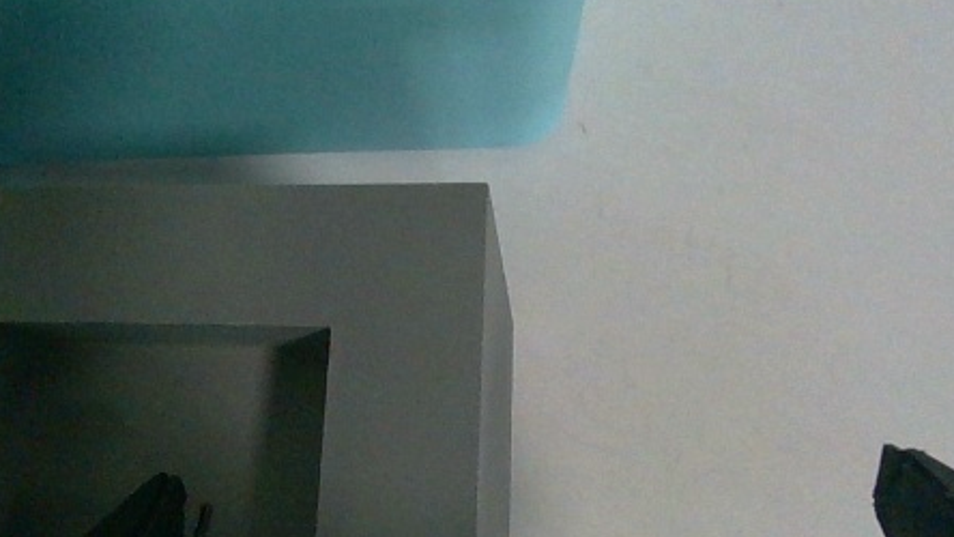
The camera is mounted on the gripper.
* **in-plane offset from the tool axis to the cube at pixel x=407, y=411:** 1.0cm left; 0.2cm up
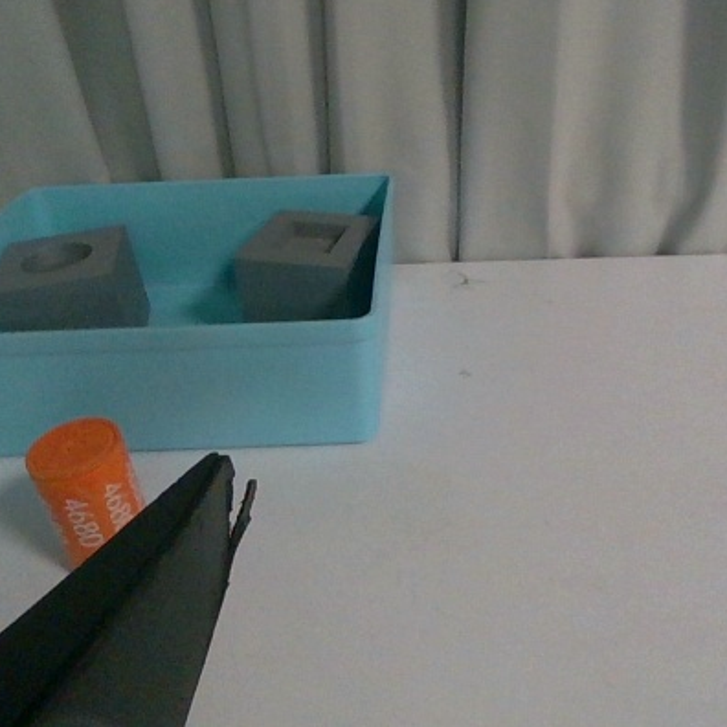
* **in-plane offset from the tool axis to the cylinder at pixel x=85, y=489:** 18.5cm left; 19.4cm down
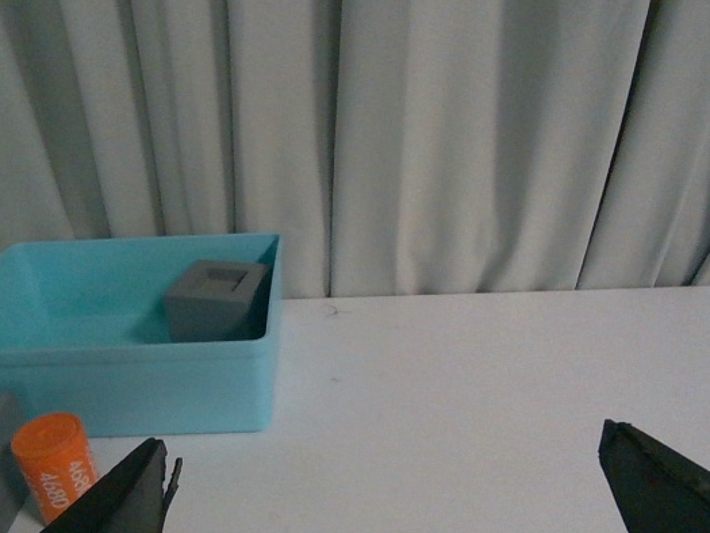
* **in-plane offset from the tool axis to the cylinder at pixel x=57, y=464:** 18.4cm left; 19.4cm down
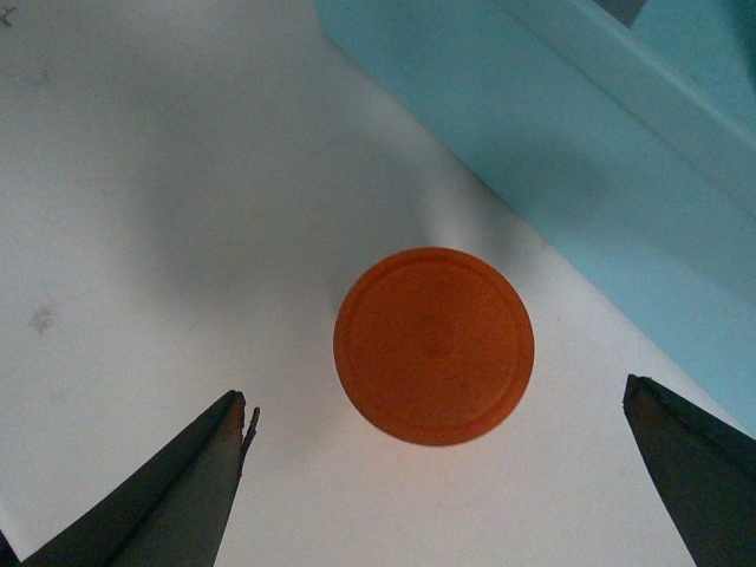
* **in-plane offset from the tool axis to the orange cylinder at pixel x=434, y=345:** 0.5cm right; 0.5cm up
